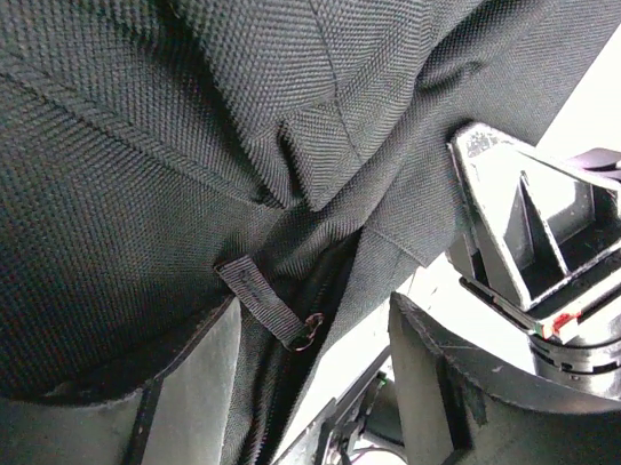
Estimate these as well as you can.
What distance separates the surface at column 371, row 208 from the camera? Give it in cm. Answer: It's about 15.5 cm away.
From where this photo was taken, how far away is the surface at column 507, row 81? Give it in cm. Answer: The surface at column 507, row 81 sits about 15.9 cm away.
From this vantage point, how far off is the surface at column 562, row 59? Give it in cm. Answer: 16.4 cm or so.
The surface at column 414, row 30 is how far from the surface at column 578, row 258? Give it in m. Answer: 0.138 m or so.
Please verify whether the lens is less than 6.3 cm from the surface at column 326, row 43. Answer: No.
